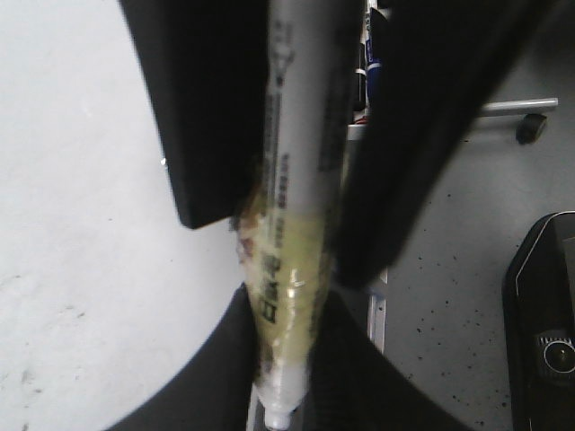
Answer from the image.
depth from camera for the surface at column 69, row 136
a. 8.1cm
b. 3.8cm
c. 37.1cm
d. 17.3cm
d
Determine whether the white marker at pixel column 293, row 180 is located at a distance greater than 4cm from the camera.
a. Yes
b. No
a
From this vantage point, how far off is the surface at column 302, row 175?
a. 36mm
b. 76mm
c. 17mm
b
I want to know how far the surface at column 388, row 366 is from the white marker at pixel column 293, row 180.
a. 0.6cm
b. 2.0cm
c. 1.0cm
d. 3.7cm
d
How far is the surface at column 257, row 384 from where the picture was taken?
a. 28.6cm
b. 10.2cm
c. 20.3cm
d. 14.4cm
b
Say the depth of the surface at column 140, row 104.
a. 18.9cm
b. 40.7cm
a
